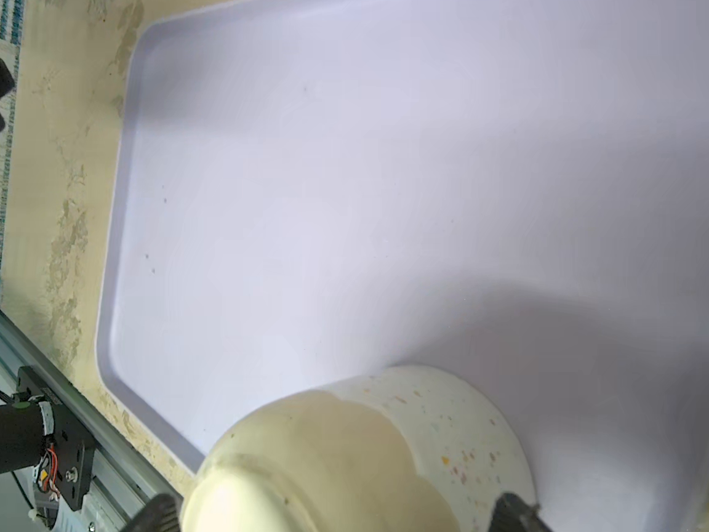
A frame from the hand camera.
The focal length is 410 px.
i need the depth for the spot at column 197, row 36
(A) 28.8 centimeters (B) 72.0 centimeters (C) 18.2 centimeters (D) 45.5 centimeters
A
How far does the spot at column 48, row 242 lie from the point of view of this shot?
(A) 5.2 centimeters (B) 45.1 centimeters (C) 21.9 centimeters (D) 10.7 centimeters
B
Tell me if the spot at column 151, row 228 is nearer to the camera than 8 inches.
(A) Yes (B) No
B
